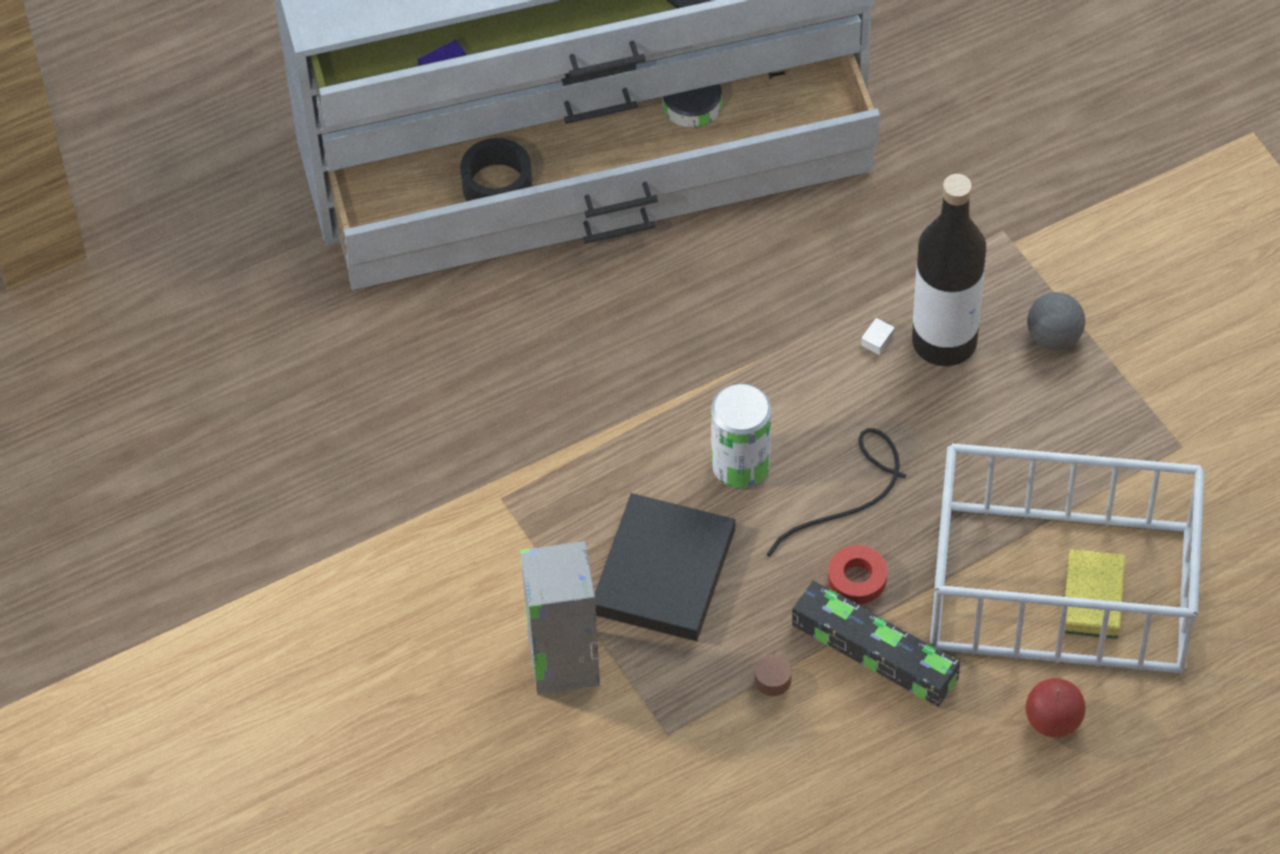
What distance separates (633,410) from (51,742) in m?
1.369

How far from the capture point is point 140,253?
18.038ft

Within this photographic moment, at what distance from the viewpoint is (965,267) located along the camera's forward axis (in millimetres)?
4256

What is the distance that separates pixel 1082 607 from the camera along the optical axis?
4094 millimetres

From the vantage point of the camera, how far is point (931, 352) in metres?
4.398

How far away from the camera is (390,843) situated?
161.59 inches

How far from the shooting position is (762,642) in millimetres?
4225

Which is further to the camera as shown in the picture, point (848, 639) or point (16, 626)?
point (16, 626)

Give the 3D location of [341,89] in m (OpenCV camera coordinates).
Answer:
(-0.396, -0.448, 5.106)

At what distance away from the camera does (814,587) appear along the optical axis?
421.6 cm

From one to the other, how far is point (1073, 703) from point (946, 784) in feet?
0.530

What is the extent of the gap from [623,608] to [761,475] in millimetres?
234

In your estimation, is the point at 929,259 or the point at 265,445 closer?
the point at 929,259

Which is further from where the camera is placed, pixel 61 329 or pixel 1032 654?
pixel 61 329

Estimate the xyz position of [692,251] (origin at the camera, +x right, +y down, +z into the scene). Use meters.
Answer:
(0.075, -0.250, 5.480)

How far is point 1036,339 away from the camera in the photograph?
4.395 m

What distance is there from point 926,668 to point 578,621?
1.273 feet
